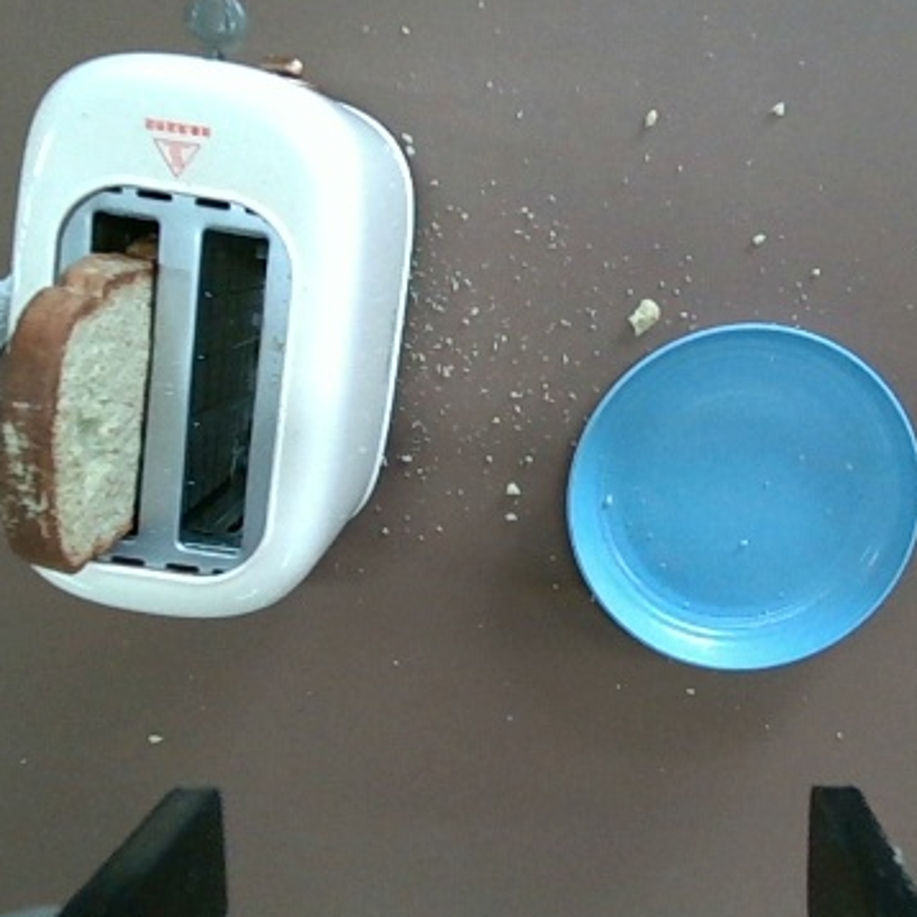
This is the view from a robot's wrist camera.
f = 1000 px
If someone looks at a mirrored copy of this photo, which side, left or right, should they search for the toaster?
right
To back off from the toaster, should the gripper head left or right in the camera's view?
right
